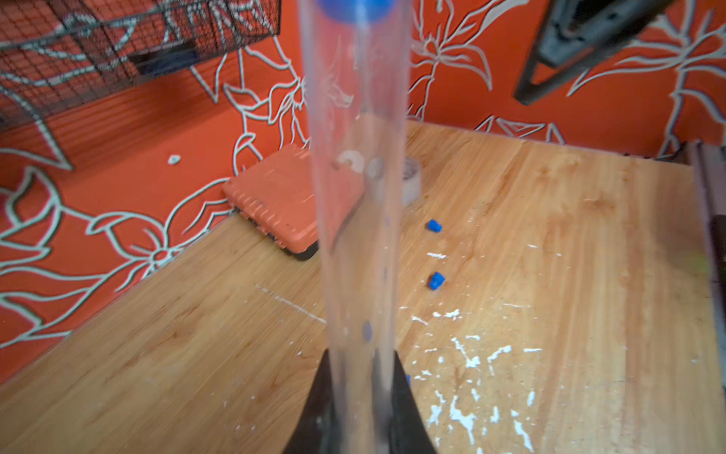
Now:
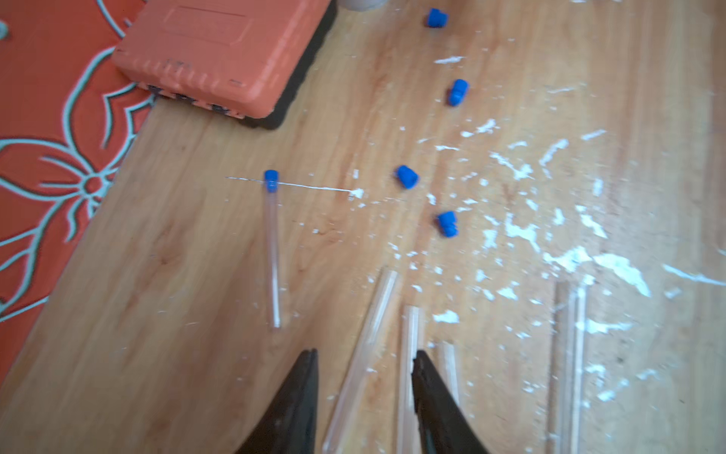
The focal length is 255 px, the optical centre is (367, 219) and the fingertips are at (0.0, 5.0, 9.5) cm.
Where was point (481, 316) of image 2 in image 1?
out of view
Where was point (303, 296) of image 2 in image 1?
[266, 411]
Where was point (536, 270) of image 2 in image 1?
out of view
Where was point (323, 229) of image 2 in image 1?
[306, 354]
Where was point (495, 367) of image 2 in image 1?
out of view
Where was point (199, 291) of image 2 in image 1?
[187, 373]
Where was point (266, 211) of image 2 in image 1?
[269, 322]
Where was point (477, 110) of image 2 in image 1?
[448, 299]
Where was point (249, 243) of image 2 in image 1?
[245, 344]
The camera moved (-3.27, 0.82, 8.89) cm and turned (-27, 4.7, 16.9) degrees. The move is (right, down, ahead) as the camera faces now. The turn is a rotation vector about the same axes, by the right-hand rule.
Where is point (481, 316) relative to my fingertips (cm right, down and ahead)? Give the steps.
Same point in image 1: out of view, so can't triangulate
Estimated depth ≈ 21.0 cm
Right of the camera ≈ 9.4 cm
Down from the camera ≈ 7.5 cm
Offset = (right, down, depth) - fingertips = (9.4, 7.5, 21.0) - (0.0, 5.0, 9.5) = (9.4, 2.5, 11.5) cm
Between the fingers? no
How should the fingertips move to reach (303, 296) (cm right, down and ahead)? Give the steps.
Same point in image 1: (266, 411)
Lens distortion: small, but non-square pixels can throw off triangulation
Estimated depth ≈ 25.2 cm
Right of the camera ≈ -6.3 cm
Down from the camera ≈ 7.1 cm
Offset = (right, down, depth) - fingertips = (-6.3, 7.1, 25.2) - (0.0, 5.0, 9.5) = (-6.3, 2.1, 15.7) cm
Between the fingers? no
